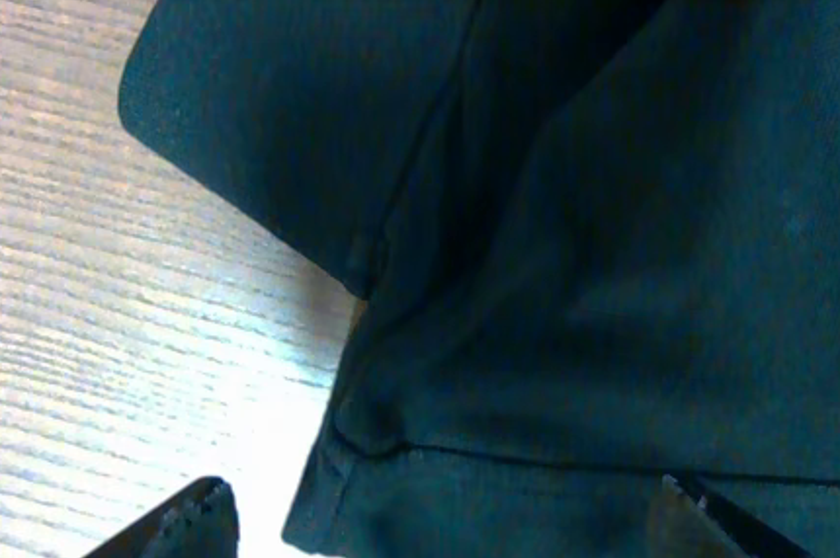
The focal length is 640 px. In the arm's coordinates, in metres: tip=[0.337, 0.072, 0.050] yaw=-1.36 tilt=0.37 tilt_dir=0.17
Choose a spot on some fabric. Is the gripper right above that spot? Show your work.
Fabric: pixel (663, 159)
Spot straight below the gripper: (437, 412)
Gap right in the image ≈ 0.049 m
Gap up in the image ≈ 0.058 m
Image right, in the arm's axes = (cos(yaw), sin(yaw)) = (cos(-1.36), sin(-1.36)) = (0.209, -0.978)
Image up, in the arm's axes = (-sin(yaw), cos(yaw)) = (0.978, 0.209)
Move = gap right × image right + gap up × image up = 0.049 × (0.209, -0.978) + 0.058 × (0.978, 0.209) = (0.067, -0.036) m
Target = tip + move = (0.337, 0.072) + (0.067, -0.036) = (0.404, 0.036) m
Length of the move = √(0.067² + (-0.036)²) = 0.076 m
Lined up (within 0.02 m)? 0.076 ≥ 0.02, so no
